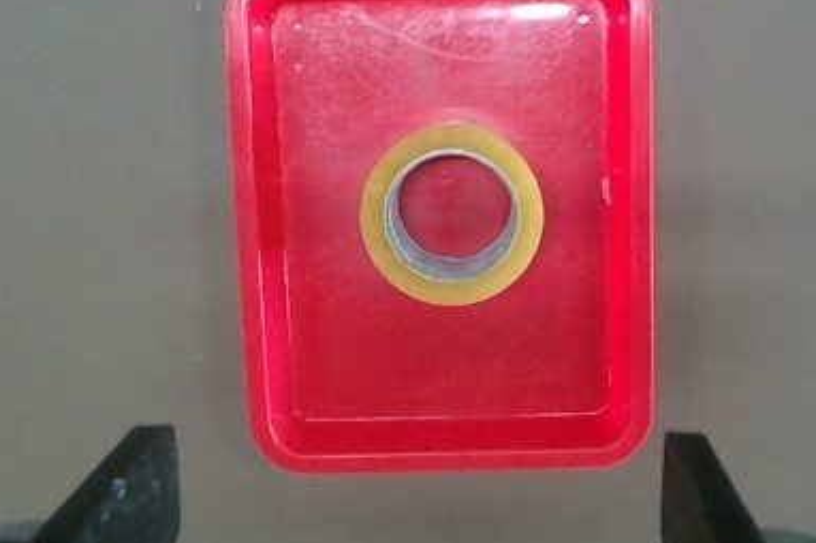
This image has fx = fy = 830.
[INFO] width of the tape @ 449,281 in scene: 11.1 cm.
[INFO] lens-to-tape @ 449,281 distance: 50.8 cm.
